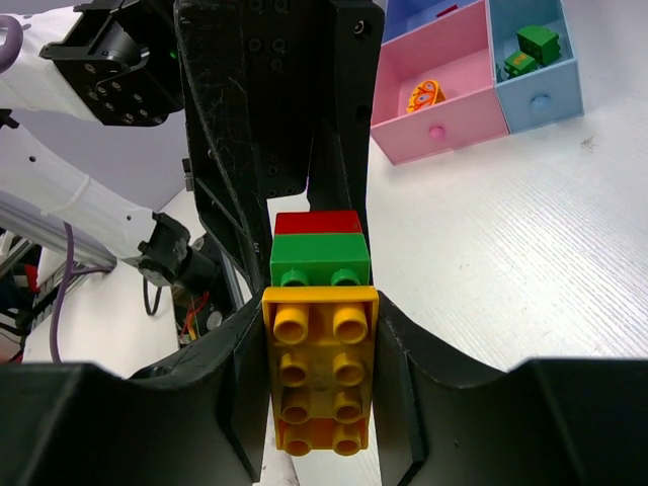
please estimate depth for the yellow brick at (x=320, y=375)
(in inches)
About 4.8 inches.
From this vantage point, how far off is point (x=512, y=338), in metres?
About 0.353 metres.
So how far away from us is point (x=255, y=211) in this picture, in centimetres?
About 15.6 centimetres.
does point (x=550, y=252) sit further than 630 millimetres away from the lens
No.
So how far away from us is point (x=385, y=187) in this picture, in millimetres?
About 530 millimetres.
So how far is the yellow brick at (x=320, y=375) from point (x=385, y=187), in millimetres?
About 432 millimetres.
